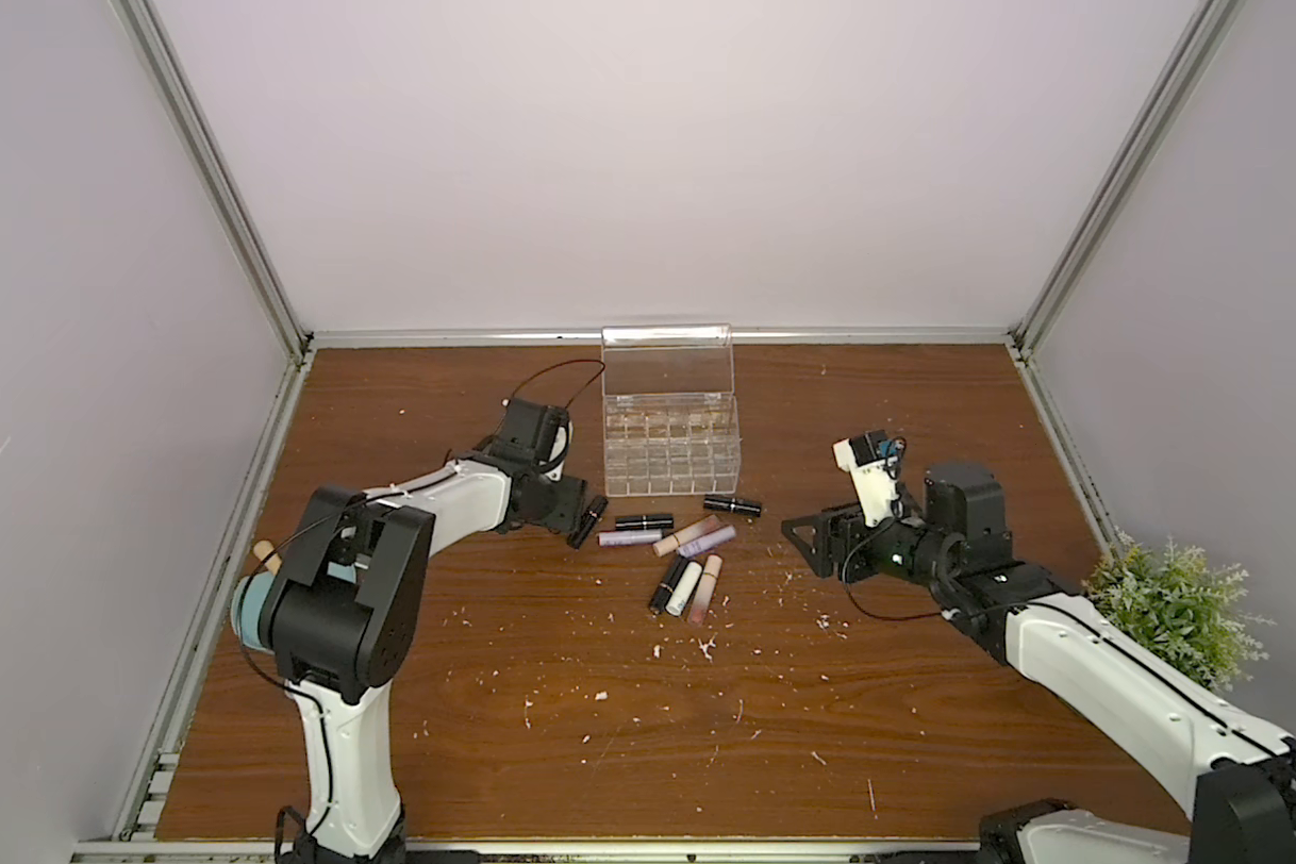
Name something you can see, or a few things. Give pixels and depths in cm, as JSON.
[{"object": "black lipstick", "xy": [676, 564], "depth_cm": 97.1}, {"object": "black lipstick", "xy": [713, 500], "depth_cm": 103.5}, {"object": "peach lip gloss tube", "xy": [666, 545], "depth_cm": 98.5}, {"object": "lilac lip tube", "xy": [719, 536], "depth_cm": 99.4}, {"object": "clear acrylic lipstick organizer", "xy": [669, 411], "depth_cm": 109.3}, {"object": "white lip balm tube", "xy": [687, 578], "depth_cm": 95.4}]
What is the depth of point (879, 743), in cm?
84.1
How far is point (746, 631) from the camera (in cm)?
92.2
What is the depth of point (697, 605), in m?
0.935
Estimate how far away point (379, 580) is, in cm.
53.6
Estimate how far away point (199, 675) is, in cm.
91.7
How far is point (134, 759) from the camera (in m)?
0.889
